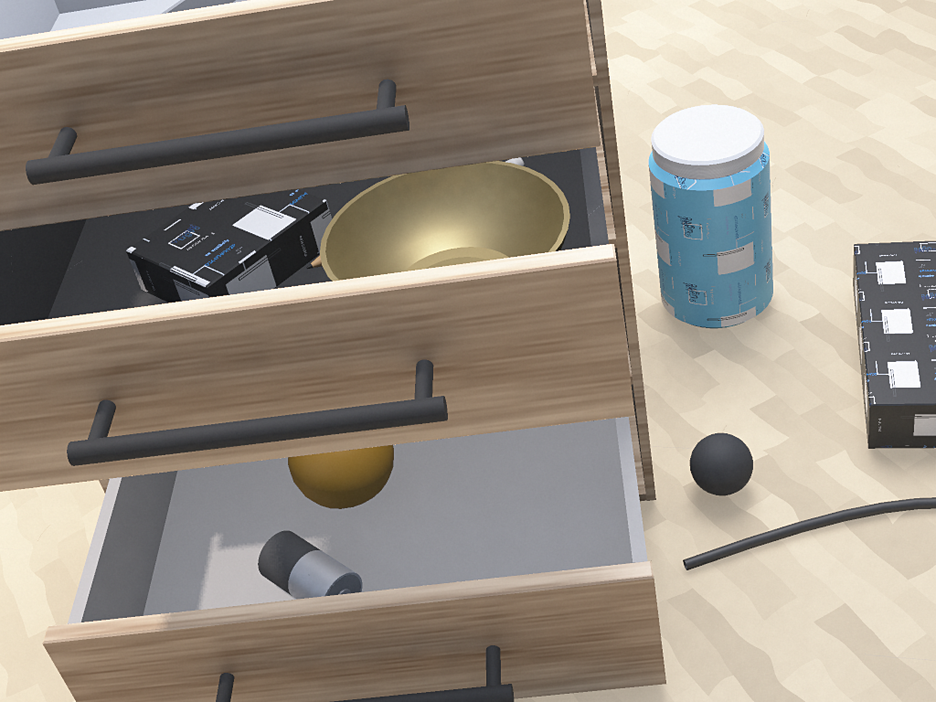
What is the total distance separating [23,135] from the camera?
24.34 inches

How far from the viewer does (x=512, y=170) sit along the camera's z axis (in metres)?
0.730

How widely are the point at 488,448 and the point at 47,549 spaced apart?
12.25 inches

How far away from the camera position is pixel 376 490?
2.873 feet

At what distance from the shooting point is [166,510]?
92.2 cm

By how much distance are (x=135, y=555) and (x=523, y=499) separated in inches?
9.83

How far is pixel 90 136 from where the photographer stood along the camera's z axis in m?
0.618

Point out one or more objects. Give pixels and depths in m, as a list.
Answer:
- bowl (445, 220): 0.748 m
- jar (712, 215): 0.918 m

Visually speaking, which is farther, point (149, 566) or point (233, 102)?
point (149, 566)

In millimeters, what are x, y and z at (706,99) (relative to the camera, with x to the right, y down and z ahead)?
(219, -232, 1240)

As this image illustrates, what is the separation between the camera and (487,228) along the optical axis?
0.742 metres

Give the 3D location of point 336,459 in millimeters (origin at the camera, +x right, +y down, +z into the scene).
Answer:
(-83, 69, 855)

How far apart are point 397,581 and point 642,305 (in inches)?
12.25

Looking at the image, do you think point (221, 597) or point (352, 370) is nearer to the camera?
point (352, 370)

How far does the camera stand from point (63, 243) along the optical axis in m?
0.802

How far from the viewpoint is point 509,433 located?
926mm

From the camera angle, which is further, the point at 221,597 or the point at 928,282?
the point at 928,282

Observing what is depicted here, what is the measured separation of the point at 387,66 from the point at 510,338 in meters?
0.132
